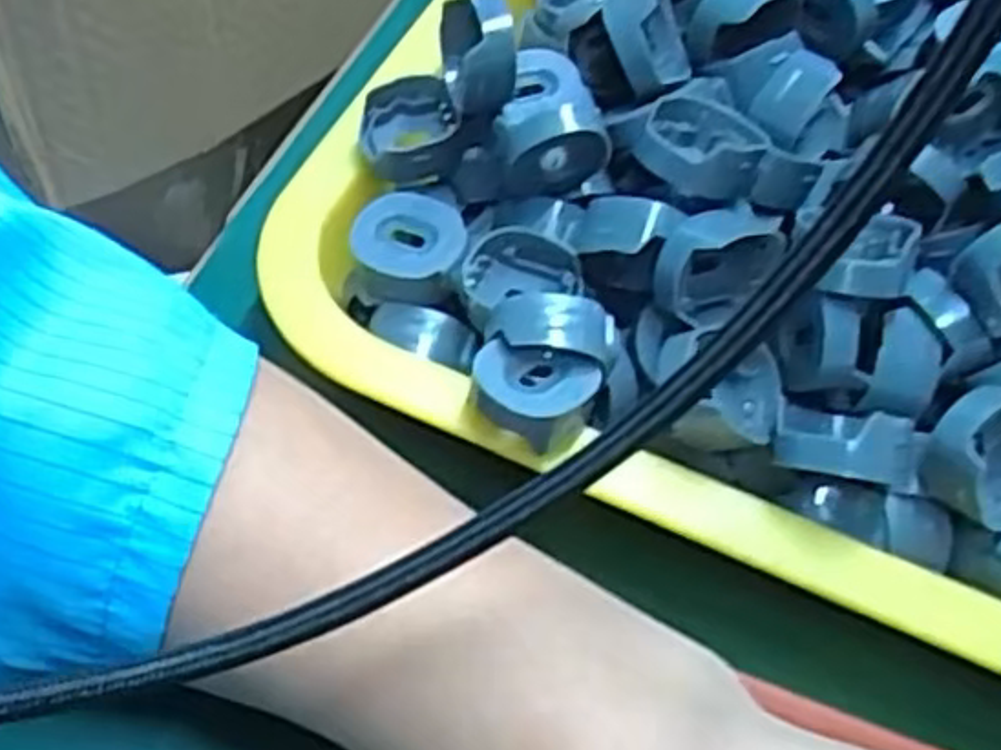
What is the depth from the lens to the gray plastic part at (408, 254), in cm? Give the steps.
Opposite edges: (348, 247), (467, 247)
Actual size across the view ≈ 3.0 cm
Apparent size = 467 - 348 = 119 px
Focal length ≈ 1140 px
Depth = focal length * actual size / apparent size = 1140 * 3.0 / 119 = 28.7 cm
